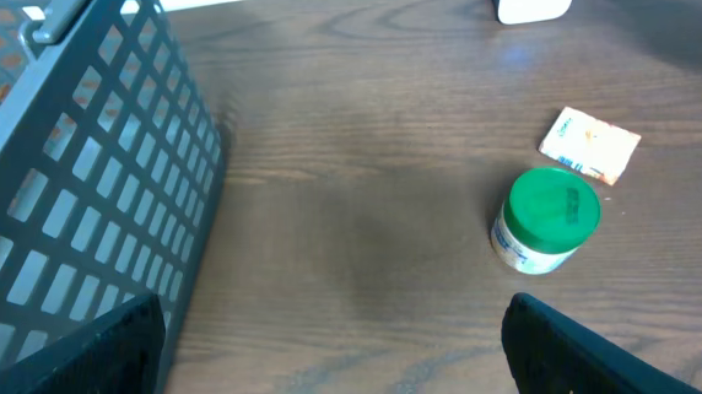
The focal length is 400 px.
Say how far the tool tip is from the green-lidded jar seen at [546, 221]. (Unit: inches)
10.5
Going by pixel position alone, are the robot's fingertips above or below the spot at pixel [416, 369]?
above
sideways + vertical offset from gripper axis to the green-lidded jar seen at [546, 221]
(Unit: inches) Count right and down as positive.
(6.5, 3.7)
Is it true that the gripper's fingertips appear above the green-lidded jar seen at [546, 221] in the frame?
no
